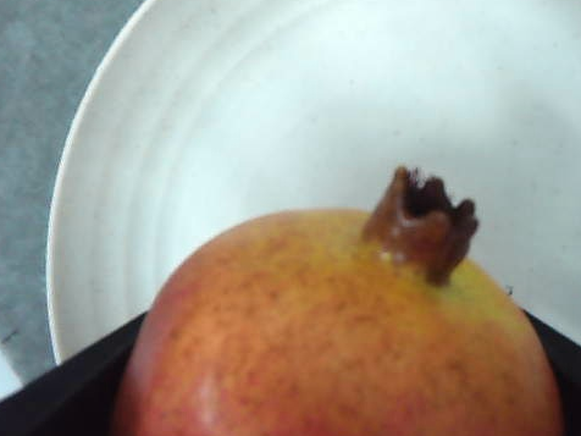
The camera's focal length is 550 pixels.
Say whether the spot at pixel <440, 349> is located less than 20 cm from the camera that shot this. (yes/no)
yes

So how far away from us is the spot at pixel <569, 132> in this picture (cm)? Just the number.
13

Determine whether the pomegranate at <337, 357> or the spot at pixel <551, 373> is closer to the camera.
pomegranate at <337, 357>

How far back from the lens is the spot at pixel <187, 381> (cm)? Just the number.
7

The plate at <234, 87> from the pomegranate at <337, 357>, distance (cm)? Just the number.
10

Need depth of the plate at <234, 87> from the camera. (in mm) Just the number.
155

